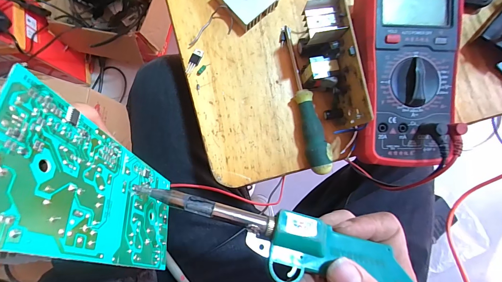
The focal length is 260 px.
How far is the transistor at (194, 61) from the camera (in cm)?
27.9
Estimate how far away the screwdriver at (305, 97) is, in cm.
26.8
